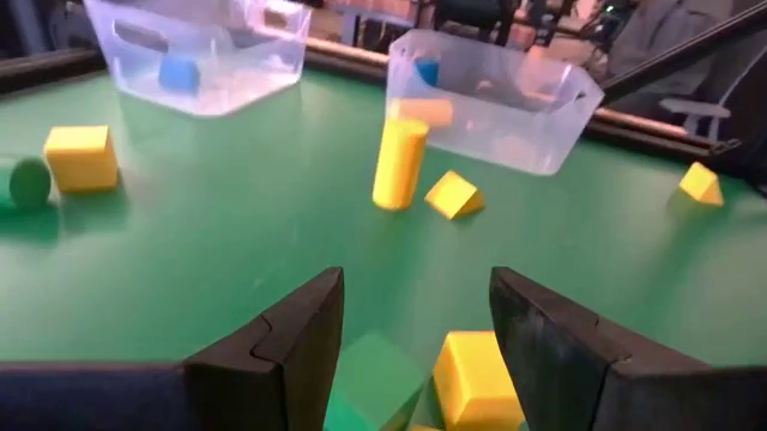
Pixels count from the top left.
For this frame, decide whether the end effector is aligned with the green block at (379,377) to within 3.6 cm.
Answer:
no
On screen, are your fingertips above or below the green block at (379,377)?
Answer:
above
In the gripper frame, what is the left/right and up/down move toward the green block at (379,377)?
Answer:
13 mm left, then 47 mm down
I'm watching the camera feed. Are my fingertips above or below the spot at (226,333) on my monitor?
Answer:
above
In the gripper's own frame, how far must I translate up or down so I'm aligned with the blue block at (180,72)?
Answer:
61 mm up
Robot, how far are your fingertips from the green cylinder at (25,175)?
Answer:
245 mm
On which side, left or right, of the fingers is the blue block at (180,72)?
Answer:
left
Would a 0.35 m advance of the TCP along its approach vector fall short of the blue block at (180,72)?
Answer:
no
